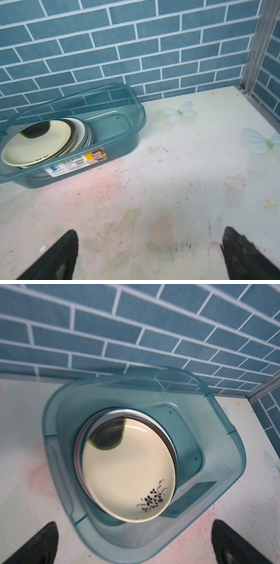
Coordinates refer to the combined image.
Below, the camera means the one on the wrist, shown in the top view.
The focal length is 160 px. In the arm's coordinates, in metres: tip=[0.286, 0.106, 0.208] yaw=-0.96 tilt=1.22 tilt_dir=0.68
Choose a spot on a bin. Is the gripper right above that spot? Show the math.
Bin: at (118, 126)
Spot straight below the gripper: (168, 275)
Offset right in the picture ≈ -0.127 m
Offset up in the picture ≈ 0.345 m
Picture right, in the arm's axes = (cos(yaw), sin(yaw)) = (cos(-0.96), sin(-0.96)) = (0.574, -0.819)
Picture up, in the arm's axes = (-sin(yaw), cos(yaw)) = (0.819, 0.574)
Move = offset right × picture right + offset up × picture up = -0.127 × (0.574, -0.819) + 0.345 × (0.819, 0.574) = (0.210, 0.302) m
New position = tip + move = (0.286, 0.106) + (0.210, 0.302) = (0.496, 0.408) m
Length of the move = √(0.210² + 0.302²) = 0.368 m
Lined up (within 0.02 m)? 0.368 ≥ 0.02, so no
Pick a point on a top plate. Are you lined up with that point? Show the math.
Top plate: at (36, 145)
Spot straight below the gripper: (168, 275)
Offset right in the picture ≈ -0.314 m
Offset up in the picture ≈ 0.244 m
Picture right, in the arm's axes = (cos(yaw), sin(yaw)) = (cos(-0.96), sin(-0.96)) = (0.574, -0.819)
Picture up, in the arm's axes = (-sin(yaw), cos(yaw)) = (0.819, 0.574)
Move = offset right × picture right + offset up × picture up = -0.314 × (0.574, -0.819) + 0.244 × (0.819, 0.574) = (0.020, 0.397) m
New position = tip + move = (0.286, 0.106) + (0.020, 0.397) = (0.306, 0.503) m
Length of the move = √(0.020² + 0.397²) = 0.398 m
Lined up (within 0.02 m)? 0.398 ≥ 0.02, so no
